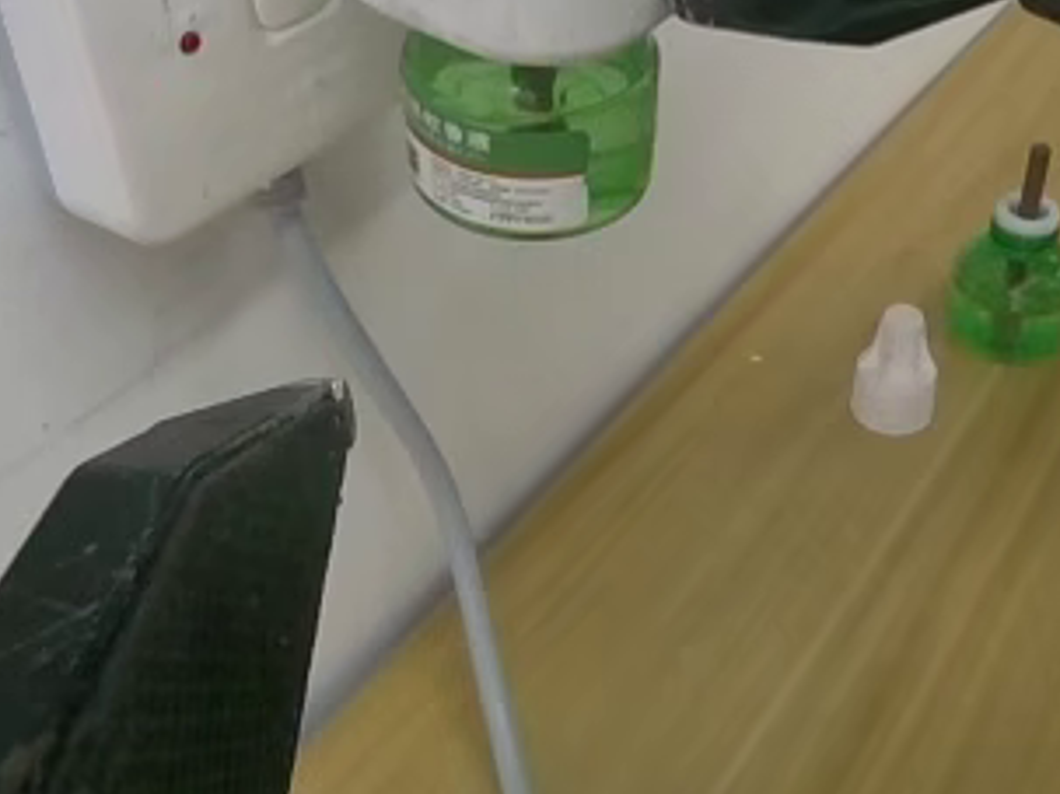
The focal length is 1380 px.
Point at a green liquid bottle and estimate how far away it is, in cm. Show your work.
Pixel: (530, 124)
Edge pixels: (409, 135), (654, 139)
Size in pixels = √((654 - 409)² + (139 - 135)²) = 245 px
Real size ≈ 3.9 cm
Depth = focal length · real size / size in pixels = 1380 · 3.9 / 245 = 22.0 cm
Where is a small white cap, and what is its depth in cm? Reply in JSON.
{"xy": [890, 369], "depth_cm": 42.7}
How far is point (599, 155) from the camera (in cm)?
21.9
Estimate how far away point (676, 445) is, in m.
0.432
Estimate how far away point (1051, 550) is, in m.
0.404
